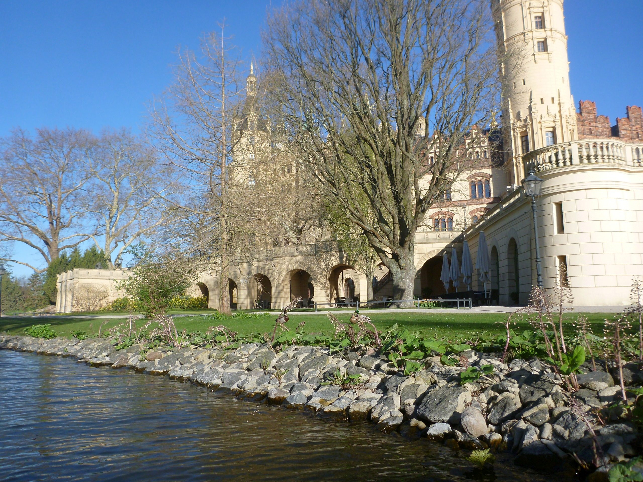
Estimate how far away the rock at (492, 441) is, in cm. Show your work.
Endpoints: (482, 439), (502, 439)
Physical span ≈ 22.0 cm
Span in pixels = 502 - 482 = 20 px
Focal length ≈ 470 px
Depth = focal length · physical span / span in pixels = 470 · 22.0 / 20 = 517.0 cm
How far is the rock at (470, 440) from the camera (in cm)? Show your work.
Endpoints: (454, 437), (486, 446)
Physical span ≈ 38.6 cm
Span in pixels = √((486 - 454)² + (446 - 437)²) = 33 px
Depth = focal length · physical span / span in pixels = 470 · 38.6 / 33 = 549.8 cm
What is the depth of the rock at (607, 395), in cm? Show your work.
Endpoints: (598, 397), (621, 389)
Physical span ≈ 26.4 cm
Span in pixels = √((621 - 598)² + (397 - 389)²) = 24 px
Depth = focal length · physical span / span in pixels = 470 · 26.4 / 24 = 517.0 cm
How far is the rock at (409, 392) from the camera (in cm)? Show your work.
Endpoints: (401, 401), (420, 384)
Physical span ≈ 35.2 cm
Span in pixels = √((420 - 401)² + (401 - 384)²) = 25 px
Depth = focal length · physical span / span in pixels = 470 · 35.2 / 25 = 661.8 cm
